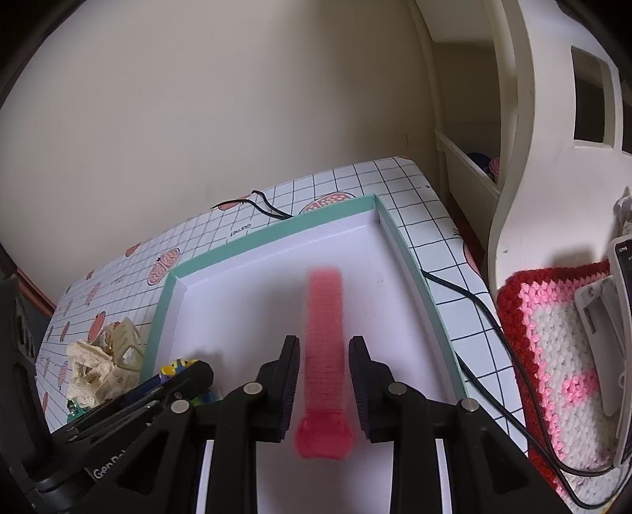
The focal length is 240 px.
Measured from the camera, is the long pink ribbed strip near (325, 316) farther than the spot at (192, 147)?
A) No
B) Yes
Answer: A) No
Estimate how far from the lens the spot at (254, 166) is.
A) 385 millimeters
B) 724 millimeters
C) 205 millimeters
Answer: A) 385 millimeters
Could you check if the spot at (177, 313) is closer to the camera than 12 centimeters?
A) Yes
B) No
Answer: B) No
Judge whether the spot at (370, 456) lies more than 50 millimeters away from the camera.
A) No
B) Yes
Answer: B) Yes
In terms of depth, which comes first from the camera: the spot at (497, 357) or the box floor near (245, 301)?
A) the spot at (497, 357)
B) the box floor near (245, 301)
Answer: A) the spot at (497, 357)
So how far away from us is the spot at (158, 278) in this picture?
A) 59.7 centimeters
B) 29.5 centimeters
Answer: B) 29.5 centimeters
